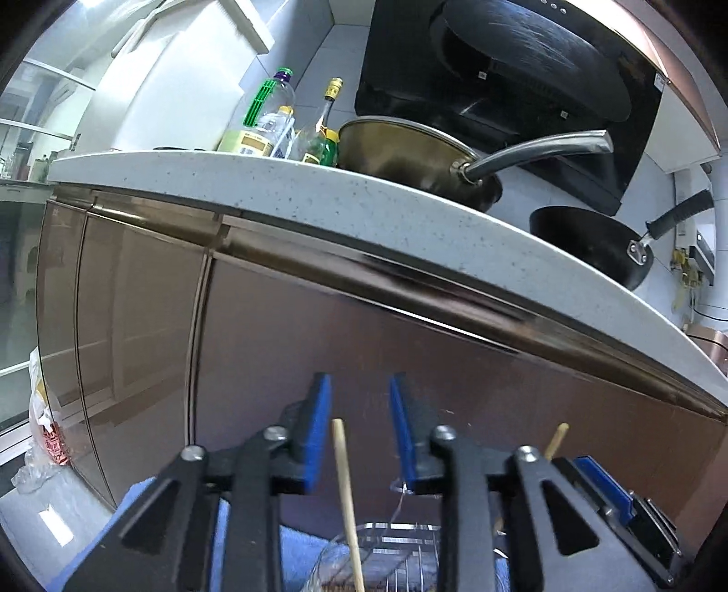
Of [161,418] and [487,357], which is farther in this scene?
[161,418]

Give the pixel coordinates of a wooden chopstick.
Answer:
(346, 497)

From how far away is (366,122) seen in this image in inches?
14.23

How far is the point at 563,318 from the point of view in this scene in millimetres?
168

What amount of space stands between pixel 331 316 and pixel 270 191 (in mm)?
99

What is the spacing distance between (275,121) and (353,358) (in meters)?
0.46

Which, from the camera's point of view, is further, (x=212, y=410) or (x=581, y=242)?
(x=581, y=242)

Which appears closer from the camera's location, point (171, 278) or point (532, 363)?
point (532, 363)

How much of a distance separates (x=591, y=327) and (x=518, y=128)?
0.68 m

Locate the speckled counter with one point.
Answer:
(364, 205)

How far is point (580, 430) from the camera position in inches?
7.09

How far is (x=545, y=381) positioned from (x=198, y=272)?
0.29 m

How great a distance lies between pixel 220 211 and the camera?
191 millimetres

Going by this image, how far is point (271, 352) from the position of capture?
20.1 centimetres

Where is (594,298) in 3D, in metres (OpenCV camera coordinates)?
(0.180, -0.006, 0.158)

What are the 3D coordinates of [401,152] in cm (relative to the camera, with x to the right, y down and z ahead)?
(6.1, -22.9, 36.9)

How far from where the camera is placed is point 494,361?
18.3 centimetres

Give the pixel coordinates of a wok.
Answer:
(401,155)

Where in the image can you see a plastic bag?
(43, 433)

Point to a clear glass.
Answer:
(387,558)

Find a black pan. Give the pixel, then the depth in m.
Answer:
[592,246], 0.357 m

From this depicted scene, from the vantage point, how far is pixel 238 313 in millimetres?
201

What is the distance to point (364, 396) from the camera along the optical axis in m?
0.20
